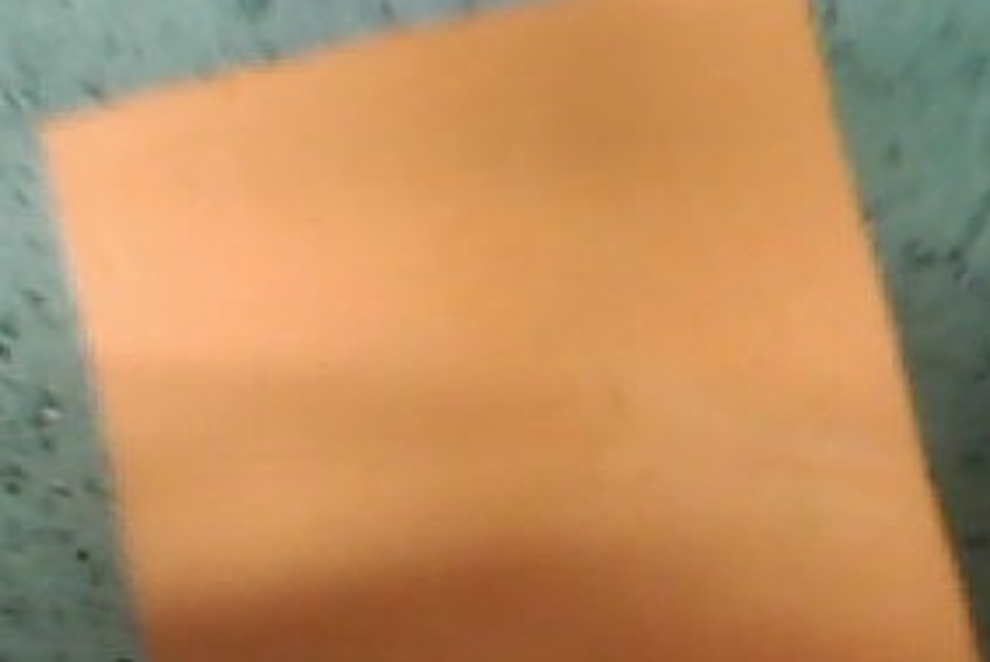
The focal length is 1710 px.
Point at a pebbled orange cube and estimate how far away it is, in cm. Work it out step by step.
Location: (543, 572)
Endpoints: (125, 554), (901, 367)
Span in pixels = sqrt((901 - 125)**2 + (554 - 367)**2) = 798 px
Real span ~ 5.6 cm
Distance = focal length * real span / span in pixels = 1710 * 5.6 / 798 = 12.0 cm
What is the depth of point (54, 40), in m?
0.193
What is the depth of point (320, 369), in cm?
12.4
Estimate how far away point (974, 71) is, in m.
0.192
